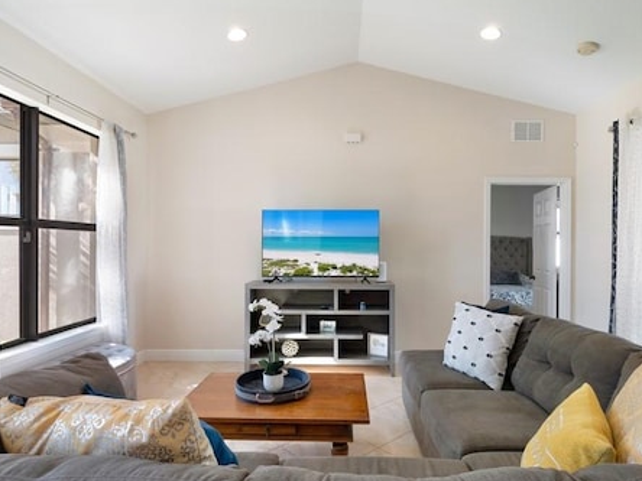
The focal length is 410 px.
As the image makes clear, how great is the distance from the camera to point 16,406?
103 centimetres

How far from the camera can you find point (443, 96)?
418cm

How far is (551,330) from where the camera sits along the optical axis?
2.06 metres

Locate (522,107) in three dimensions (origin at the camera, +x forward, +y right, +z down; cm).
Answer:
(411, 207, -135)

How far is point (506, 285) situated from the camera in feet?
21.3

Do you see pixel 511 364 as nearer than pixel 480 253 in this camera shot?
Yes

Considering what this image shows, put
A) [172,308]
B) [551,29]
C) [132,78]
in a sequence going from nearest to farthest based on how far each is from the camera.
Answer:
1. [551,29]
2. [132,78]
3. [172,308]

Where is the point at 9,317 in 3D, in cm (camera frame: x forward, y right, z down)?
(287, -207, 52)

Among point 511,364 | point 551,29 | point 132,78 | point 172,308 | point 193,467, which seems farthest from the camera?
point 172,308

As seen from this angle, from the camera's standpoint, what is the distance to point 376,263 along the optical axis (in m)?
3.94

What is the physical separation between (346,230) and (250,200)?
1057 millimetres

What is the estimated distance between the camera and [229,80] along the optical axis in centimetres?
401

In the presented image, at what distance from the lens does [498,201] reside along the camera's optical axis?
672 cm

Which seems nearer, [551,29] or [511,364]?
[511,364]

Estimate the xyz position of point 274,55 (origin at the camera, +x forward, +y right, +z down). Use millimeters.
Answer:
(3711, -398, -1621)

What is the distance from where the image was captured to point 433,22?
313cm

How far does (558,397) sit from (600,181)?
2.71m

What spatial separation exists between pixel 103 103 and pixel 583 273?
15.3 feet

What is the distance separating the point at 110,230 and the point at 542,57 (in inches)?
150

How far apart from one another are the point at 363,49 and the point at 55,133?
2.69 m

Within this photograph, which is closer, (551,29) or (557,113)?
(551,29)

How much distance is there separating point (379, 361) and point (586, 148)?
2.89m

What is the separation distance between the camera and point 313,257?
13.1 ft
